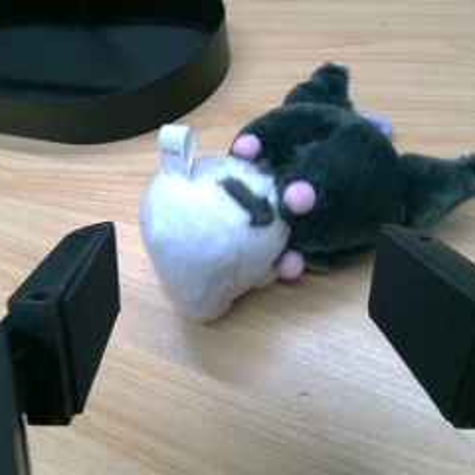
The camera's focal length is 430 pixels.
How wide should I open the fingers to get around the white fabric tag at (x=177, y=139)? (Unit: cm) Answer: 1.1
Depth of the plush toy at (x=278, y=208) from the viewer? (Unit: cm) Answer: 14.5
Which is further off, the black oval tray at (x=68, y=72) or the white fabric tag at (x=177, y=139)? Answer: black oval tray
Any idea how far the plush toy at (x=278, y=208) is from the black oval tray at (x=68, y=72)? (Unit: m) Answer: 0.239
